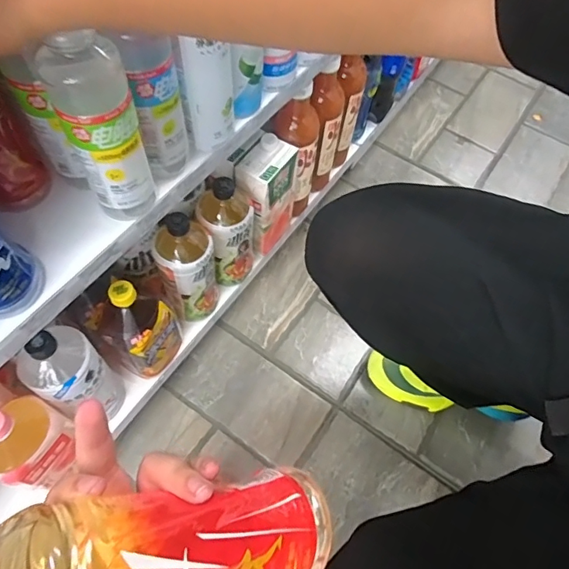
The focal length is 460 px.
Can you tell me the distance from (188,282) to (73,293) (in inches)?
8.95

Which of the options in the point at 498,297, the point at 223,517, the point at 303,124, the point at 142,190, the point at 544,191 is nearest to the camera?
the point at 223,517

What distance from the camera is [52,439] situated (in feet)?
1.698

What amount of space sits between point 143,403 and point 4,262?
394 mm

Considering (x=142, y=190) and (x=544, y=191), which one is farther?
(x=544, y=191)

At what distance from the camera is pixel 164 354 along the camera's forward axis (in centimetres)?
67.5

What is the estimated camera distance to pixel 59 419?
1.736 ft

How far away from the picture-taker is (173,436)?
30.28 inches

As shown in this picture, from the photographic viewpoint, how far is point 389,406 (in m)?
0.813

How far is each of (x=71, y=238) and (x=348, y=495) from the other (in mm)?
568

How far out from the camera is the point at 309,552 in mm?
271

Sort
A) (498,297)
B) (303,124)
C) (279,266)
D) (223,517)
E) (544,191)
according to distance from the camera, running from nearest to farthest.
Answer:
(223,517) → (498,297) → (303,124) → (279,266) → (544,191)

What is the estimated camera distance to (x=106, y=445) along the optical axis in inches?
10.09

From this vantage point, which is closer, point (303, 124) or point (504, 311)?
point (504, 311)

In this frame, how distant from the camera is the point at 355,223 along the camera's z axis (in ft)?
1.397

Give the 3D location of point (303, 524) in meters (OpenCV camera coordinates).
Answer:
(0.011, 0.143, 0.273)

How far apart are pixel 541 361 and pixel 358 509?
1.443 ft

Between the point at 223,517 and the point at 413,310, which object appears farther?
the point at 413,310

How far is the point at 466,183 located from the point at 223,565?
107.1 centimetres

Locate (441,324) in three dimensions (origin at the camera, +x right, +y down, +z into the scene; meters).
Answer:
(0.143, 0.037, 0.421)

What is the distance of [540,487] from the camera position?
42.6 cm

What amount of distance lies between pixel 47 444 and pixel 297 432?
402 millimetres

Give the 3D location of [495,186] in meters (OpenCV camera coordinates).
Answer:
(0.511, -0.237, 1.117)
